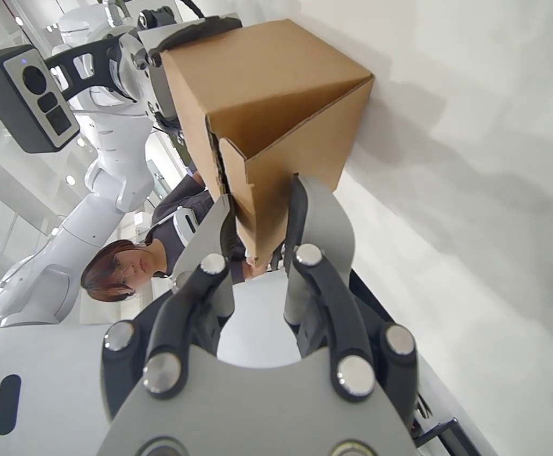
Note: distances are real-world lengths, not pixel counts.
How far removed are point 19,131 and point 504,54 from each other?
0.262 meters

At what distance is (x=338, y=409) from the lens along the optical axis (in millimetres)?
58

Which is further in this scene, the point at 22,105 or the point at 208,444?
the point at 22,105

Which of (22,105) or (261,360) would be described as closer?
(22,105)

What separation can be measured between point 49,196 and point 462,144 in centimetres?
696.9

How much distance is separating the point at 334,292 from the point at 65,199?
7300mm

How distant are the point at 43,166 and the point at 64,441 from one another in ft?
22.918

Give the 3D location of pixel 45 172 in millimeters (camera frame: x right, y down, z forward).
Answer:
(-5049, -1184, 5115)

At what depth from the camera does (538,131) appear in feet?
0.205

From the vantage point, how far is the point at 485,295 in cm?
11.8

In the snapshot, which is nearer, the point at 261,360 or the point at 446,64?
the point at 446,64

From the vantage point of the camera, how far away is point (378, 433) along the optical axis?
55mm

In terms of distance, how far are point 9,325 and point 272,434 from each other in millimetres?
594

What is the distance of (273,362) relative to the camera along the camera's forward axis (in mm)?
382

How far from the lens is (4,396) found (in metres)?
0.298

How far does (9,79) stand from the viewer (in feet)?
0.425

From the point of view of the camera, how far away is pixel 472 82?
7.1 centimetres

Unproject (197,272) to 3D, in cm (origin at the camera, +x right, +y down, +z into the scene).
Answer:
(-2.6, 1.4, 8.3)

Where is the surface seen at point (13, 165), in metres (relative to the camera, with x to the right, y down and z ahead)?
(-5.021, -1.140, 4.334)

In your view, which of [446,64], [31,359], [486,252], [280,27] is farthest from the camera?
[31,359]

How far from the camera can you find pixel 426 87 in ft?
0.285

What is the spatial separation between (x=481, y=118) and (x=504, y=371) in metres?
0.132

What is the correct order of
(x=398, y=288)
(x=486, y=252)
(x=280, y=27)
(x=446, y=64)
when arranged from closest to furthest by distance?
(x=446, y=64) < (x=486, y=252) < (x=280, y=27) < (x=398, y=288)
